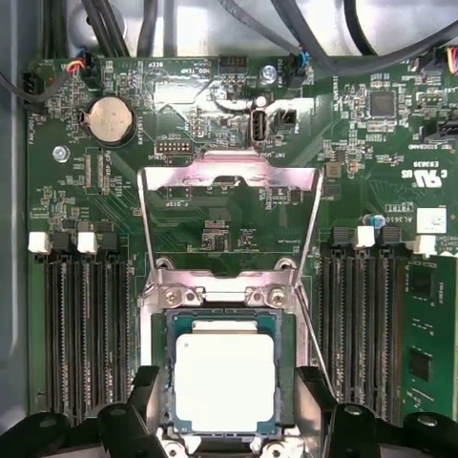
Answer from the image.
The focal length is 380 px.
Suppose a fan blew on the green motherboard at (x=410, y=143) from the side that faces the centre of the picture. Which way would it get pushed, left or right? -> right
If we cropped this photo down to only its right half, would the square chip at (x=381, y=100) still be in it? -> yes
